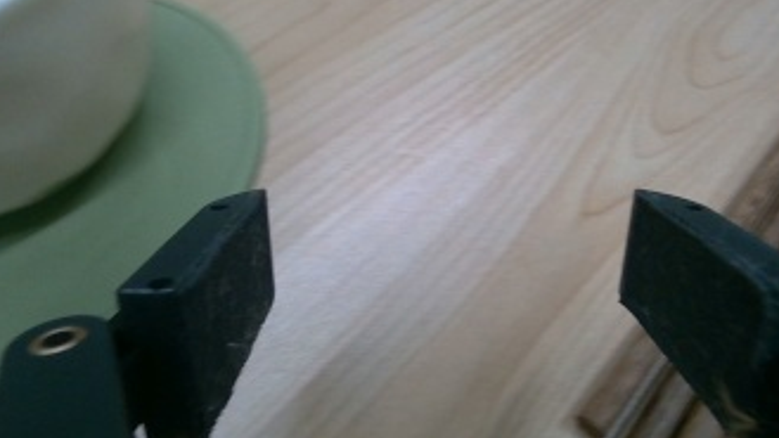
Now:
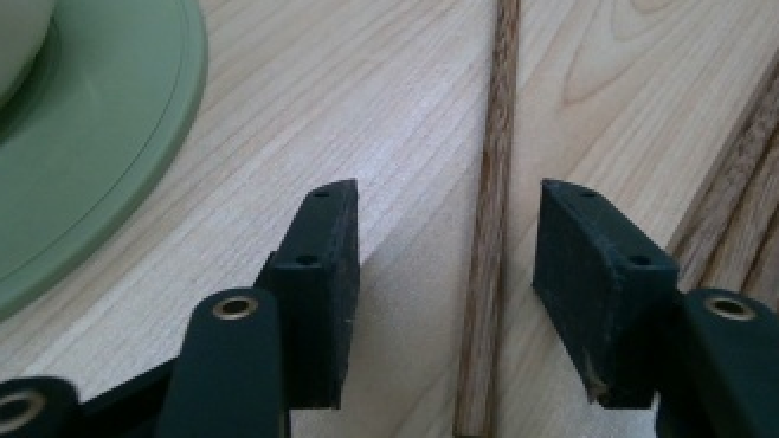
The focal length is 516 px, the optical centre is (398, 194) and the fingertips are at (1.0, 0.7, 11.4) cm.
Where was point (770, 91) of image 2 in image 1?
[773, 223]
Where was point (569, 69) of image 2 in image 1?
[590, 182]
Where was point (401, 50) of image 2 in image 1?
[439, 149]
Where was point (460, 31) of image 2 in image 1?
[494, 135]
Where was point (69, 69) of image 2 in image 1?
[146, 143]
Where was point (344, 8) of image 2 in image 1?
[391, 102]
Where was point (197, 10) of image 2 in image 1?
[261, 93]
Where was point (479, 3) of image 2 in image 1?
[514, 109]
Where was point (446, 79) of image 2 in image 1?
[478, 181]
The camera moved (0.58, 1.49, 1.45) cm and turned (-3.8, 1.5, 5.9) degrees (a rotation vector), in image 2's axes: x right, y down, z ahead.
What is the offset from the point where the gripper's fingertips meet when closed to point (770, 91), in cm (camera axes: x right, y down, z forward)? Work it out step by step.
Same point in image 1: (773, 223)
Lens distortion: small
Without the rotation = (773, 223) rotated by (3.8, -1.5, -5.9) degrees = (752, 151)
Disparity in y = 151 - 91 = 60 px
Pixels from centre = 151 - 194 = -43 px
Depth = (focal length × move down - pixels from centre × move ahead) / disparity = (516 × 1.49 - (-43) × 1.45) / 60 = (768.84 - (-62.35)) / 60 = 831.19 / 60 = 13.9 cm
Right of the camera ≈ 10.2 cm
Down from the camera ≈ -2.8 cm
Offset = (right, down, depth) - fingertips = (10.2, -2.8, 13.9) - (1.0, 0.7, 11.4) = (9.2, -3.5, 2.5) cm
Between the fingers? no
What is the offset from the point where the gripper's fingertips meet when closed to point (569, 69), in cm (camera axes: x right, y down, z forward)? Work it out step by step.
Same point in image 1: (590, 182)
Lens distortion: small
Without the rotation = (590, 182) rotated by (3.8, -1.5, -5.9) degrees = (572, 129)
Disparity in y = 129 - 69 = 60 px
Pixels from centre = 129 - 194 = -65 px
Depth = (focal length × move down - pixels from centre × move ahead) / disparity = (516 × 1.49 - (-65) × 1.45) / 60 = (768.84 - (-94.25)) / 60 = 863.09 / 60 = 14.4 cm
Right of the camera = (x - centre x) × depth / focal length = (569 - 398) × 14.4 / 516 = 4.8 cm
Down from the camera = (y - centre y) × depth / focal length = (69 - 194) × 14.4 / 516 = -3.5 cm
Offset = (right, down, depth) - fingertips = (4.8, -3.5, 14.4) - (1.0, 0.7, 11.4) = (3.8, -4.2, 3.0) cm
Between the fingers? no
